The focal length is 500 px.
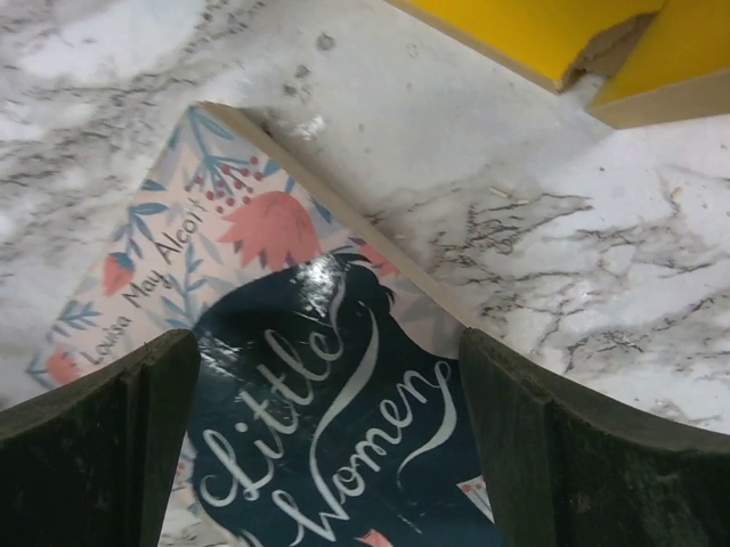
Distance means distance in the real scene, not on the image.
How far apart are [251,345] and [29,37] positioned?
139 millimetres

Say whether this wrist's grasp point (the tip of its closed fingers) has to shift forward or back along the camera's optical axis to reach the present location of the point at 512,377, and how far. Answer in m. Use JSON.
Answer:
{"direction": "back", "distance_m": 0.045}

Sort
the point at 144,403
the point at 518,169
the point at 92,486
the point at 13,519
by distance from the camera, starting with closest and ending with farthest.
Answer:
the point at 13,519
the point at 92,486
the point at 144,403
the point at 518,169

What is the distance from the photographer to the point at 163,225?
0.507 feet

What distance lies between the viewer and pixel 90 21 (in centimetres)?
17.0

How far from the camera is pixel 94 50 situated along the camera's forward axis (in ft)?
0.564

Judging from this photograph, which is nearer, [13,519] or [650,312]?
[13,519]

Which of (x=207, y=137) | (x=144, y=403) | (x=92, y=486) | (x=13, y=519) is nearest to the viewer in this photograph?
(x=13, y=519)

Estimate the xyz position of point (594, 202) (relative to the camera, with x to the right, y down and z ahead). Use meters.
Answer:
(0.074, -0.023, 0.164)

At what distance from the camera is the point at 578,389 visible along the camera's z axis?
0.097 meters

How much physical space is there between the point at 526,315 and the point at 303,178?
0.295 ft

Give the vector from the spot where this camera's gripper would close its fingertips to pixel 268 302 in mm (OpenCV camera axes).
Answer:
(-19, -11, 8)

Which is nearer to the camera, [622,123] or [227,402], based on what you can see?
[622,123]

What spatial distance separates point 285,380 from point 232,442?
0.113ft

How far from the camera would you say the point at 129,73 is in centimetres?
17.2

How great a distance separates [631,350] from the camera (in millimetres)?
173

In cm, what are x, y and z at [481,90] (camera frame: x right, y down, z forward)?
(3.7, -5.9, 16.0)

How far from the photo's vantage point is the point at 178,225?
154 millimetres

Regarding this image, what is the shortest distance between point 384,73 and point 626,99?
72 millimetres

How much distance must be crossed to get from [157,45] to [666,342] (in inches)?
7.97

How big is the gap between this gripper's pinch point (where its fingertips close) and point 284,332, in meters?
0.018

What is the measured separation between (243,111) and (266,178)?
4.1 cm

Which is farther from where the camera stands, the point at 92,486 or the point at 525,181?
the point at 525,181

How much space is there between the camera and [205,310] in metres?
0.161

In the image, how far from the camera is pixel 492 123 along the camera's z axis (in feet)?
0.531

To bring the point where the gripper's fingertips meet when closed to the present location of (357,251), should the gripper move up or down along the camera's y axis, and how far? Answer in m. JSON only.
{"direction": "up", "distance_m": 0.026}

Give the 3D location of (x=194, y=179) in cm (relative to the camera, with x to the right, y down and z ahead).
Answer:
(-5.2, -2.9, 14.8)
